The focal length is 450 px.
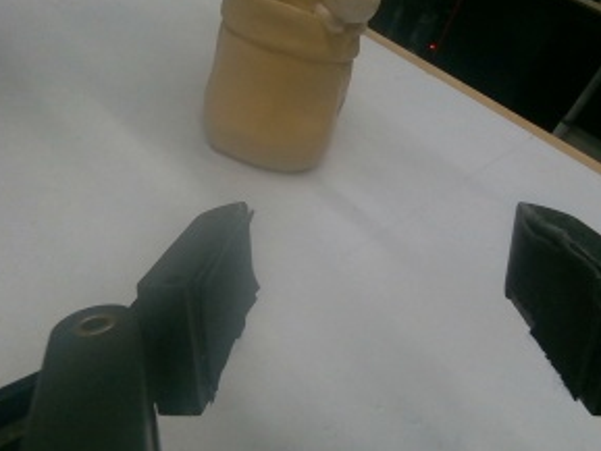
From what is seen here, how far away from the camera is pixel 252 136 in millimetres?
217

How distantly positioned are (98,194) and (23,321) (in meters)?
0.063

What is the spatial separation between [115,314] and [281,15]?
0.156 metres

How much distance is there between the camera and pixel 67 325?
6.8cm

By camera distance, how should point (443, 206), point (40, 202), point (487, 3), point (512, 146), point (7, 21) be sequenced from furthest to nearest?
point (487, 3)
point (512, 146)
point (7, 21)
point (443, 206)
point (40, 202)

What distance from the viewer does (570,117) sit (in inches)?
56.05

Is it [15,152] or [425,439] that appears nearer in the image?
[425,439]

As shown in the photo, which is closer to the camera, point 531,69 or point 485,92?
point 531,69

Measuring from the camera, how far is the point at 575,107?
1.401m

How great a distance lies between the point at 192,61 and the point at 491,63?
160.3 centimetres

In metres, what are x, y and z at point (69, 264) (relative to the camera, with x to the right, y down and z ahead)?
(-0.077, 0.013, 0.160)

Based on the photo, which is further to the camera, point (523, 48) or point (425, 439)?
point (523, 48)

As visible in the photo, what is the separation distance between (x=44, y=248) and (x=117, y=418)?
13.1 cm

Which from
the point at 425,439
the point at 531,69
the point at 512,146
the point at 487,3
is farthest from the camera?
the point at 487,3

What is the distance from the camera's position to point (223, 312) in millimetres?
83

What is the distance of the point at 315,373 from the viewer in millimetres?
151

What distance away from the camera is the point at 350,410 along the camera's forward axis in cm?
14.3

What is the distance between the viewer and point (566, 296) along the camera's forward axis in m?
0.076

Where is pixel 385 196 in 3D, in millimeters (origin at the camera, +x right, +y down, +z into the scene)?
(47, -16, 244)

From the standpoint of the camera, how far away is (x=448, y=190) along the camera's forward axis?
0.882 feet

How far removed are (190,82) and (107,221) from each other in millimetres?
135

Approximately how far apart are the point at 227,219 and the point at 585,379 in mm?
72

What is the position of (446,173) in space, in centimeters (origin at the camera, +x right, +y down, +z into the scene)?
(9.4, -3.4, 28.4)
